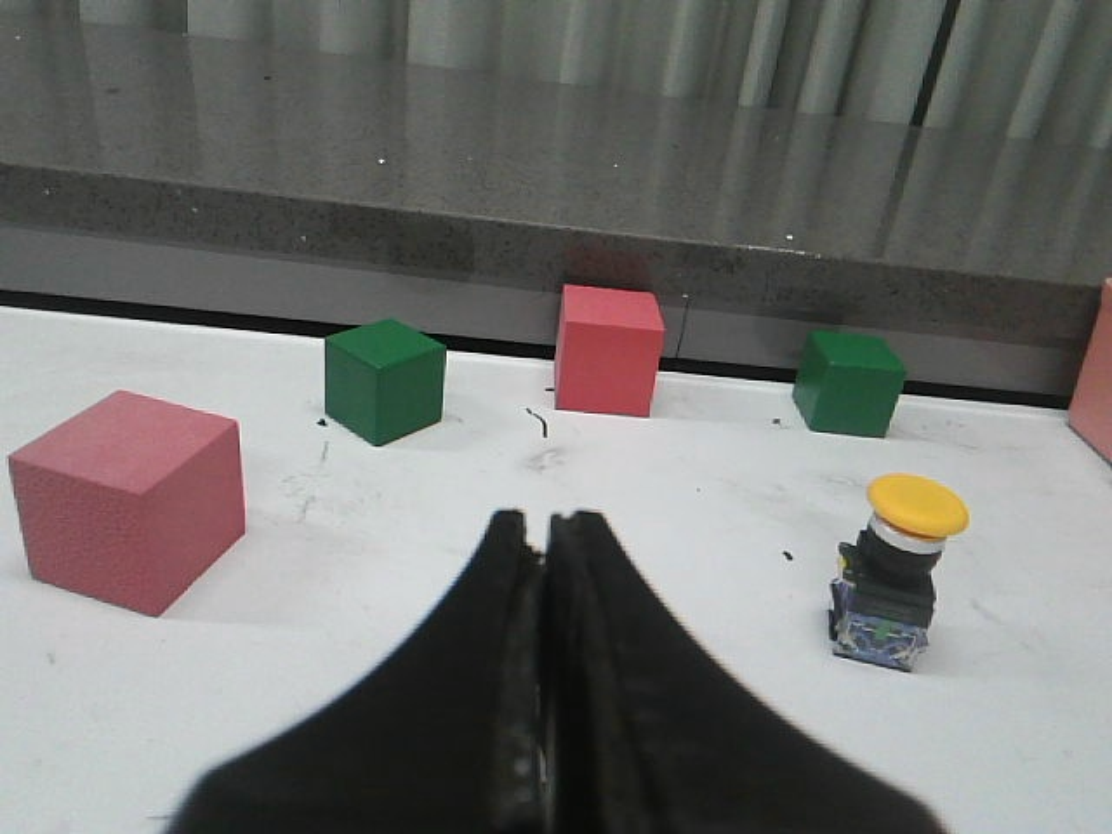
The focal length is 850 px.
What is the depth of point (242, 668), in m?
0.319
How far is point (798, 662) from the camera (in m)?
0.356
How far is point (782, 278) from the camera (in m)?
0.559
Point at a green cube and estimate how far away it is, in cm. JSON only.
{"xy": [384, 369], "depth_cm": 44.5}
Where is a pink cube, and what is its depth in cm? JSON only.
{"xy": [129, 490], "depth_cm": 31.1}
